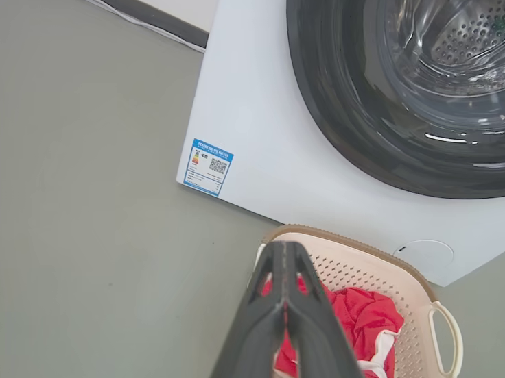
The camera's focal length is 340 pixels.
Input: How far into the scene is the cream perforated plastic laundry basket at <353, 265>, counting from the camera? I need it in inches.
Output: approx. 23 inches
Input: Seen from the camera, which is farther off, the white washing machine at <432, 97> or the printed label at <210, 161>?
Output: the printed label
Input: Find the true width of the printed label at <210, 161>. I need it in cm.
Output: approx. 7 centimetres
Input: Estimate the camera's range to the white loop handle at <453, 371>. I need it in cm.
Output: approx. 46 centimetres
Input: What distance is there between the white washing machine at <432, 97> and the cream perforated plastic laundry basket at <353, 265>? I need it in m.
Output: approx. 0.29 metres
